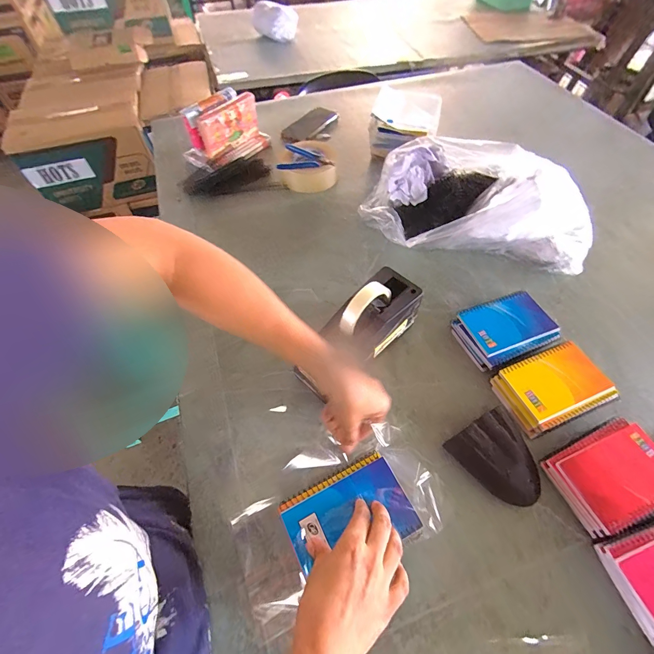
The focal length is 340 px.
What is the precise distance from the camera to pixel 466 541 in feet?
1.284

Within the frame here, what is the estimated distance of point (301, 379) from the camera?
491 mm

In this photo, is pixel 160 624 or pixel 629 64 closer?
pixel 160 624

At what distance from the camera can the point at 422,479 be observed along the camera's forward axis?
1.407 ft

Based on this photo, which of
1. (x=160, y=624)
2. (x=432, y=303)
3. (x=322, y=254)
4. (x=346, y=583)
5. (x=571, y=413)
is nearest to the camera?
(x=346, y=583)

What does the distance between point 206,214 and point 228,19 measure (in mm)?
1994

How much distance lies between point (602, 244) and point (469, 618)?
690mm

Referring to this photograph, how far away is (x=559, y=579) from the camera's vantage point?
376 millimetres

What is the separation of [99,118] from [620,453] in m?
1.794

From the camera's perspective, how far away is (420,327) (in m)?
0.559

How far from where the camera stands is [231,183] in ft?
2.633

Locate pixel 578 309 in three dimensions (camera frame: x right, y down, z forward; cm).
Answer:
(43.4, -3.1, 58.3)

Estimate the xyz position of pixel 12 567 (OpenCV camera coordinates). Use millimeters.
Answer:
(-153, 117, 165)

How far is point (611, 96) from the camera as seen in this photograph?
6.395 feet

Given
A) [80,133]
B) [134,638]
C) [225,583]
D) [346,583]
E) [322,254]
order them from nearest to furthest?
[134,638] → [346,583] → [225,583] → [322,254] → [80,133]

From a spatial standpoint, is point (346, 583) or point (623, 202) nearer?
point (346, 583)

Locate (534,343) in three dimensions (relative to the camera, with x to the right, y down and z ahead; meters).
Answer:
(0.316, 0.025, 0.514)

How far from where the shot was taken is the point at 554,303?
592mm

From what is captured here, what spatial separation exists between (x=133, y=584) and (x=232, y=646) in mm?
203

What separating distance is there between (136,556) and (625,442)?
54.4cm

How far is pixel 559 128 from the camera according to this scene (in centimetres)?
88.1

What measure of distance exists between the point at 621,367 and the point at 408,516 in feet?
1.390
